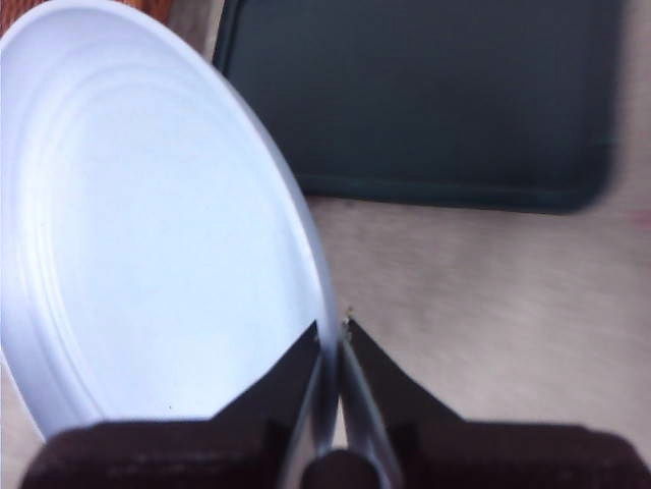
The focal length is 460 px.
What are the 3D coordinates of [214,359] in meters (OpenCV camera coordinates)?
(-0.048, 0.047, 0.185)

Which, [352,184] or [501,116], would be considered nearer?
[501,116]

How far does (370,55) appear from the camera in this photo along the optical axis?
11.94 inches

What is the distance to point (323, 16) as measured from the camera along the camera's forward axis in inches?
12.73

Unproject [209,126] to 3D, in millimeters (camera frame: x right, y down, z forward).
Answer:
(-42, -40, 157)

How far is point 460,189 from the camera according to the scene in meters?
0.264

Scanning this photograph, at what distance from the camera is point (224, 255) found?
17.1 cm

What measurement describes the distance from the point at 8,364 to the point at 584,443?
0.811 ft

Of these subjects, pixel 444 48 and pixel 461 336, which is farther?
pixel 444 48

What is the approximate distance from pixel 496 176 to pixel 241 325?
0.549 ft

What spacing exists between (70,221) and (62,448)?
0.180m

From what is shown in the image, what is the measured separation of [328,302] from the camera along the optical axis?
115 mm

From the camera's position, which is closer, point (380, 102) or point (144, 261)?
point (144, 261)

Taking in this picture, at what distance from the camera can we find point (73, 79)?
0.582 feet

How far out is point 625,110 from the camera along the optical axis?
243 millimetres

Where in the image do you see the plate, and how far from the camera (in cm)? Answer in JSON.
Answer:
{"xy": [154, 234], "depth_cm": 18.7}

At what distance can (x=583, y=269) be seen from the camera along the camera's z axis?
0.781 ft

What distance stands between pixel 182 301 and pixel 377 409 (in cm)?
12.6
